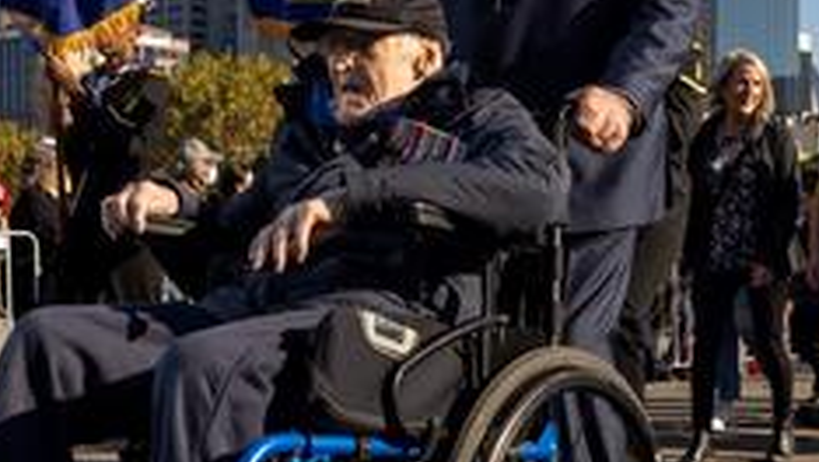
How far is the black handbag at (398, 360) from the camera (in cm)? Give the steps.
Endpoints: (305, 366), (472, 366)
True size ≈ 29.4 cm
Size in the image = 472 − 305 = 167 px
Focal length ≈ 2000 px
Distance from the camera = focal length × true size / size in the image = 2000 × 29.4 / 167 = 352.1 cm
